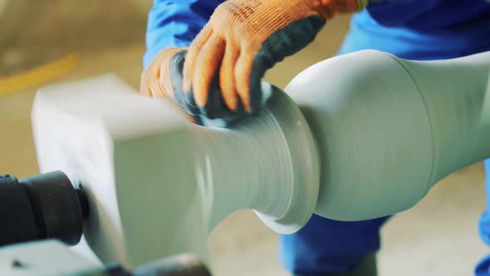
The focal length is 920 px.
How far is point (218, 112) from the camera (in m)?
1.189
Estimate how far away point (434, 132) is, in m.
1.230
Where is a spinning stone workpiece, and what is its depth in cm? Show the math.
Location: (172, 167)
Endpoints: (37, 150), (316, 187)
Span in the image = sqrt((316 - 37)^2 + (187 - 150)^2) = 281 px
Physical span: about 33.0 cm
Distance from the camera = focal length * physical span / span in the image = 920 * 33.0 / 281 = 108.0 cm
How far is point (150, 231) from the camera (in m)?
1.037
